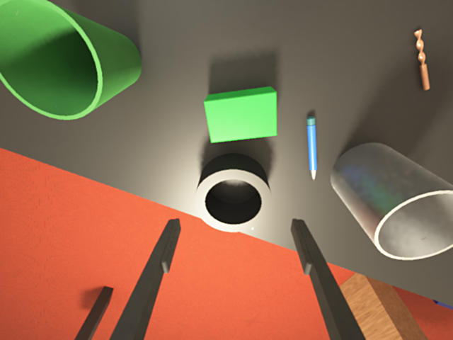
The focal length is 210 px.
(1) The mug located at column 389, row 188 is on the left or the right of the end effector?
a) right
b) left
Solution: a
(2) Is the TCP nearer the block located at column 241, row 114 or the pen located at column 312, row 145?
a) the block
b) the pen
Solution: a
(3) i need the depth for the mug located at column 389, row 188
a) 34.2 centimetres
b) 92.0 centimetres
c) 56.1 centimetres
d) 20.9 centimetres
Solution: d
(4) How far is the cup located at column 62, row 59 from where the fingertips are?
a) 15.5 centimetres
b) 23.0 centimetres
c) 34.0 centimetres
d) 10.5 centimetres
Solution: b
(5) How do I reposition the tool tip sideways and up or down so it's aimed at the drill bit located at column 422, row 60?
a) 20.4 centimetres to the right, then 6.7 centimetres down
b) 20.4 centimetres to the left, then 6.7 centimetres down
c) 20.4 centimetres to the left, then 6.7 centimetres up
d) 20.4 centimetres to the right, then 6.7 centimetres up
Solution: d
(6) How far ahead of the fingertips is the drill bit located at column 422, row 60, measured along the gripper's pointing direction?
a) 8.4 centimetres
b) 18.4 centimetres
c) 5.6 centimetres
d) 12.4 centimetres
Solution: b
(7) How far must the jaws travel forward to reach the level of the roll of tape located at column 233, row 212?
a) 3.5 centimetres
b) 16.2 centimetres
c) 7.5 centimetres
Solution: b
